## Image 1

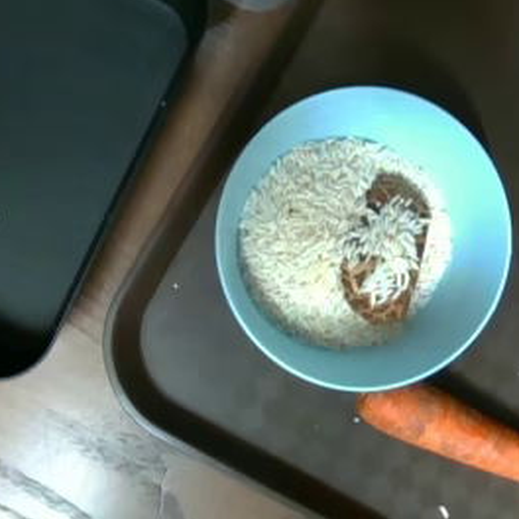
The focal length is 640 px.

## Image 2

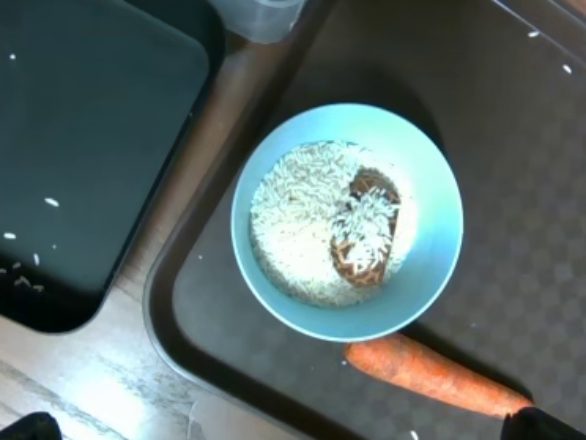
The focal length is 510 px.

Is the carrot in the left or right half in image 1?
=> right
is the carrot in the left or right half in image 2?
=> right
